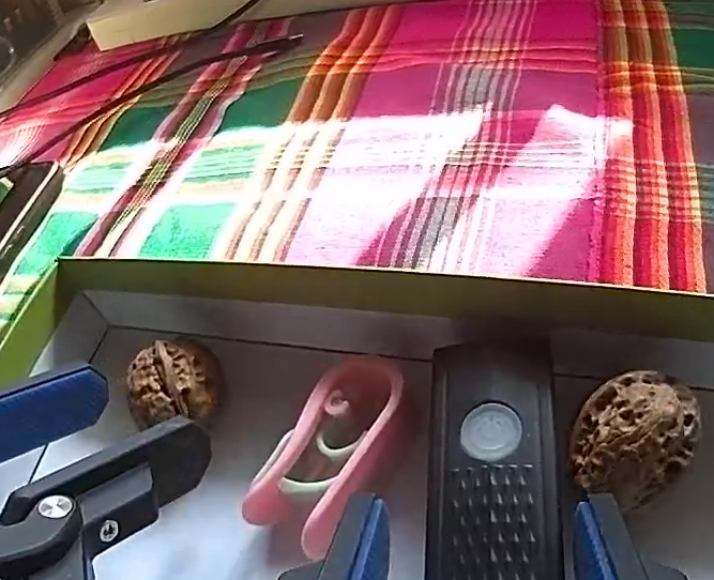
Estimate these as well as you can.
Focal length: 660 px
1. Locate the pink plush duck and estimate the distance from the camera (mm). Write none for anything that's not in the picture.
none
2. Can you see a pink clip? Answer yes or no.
Yes
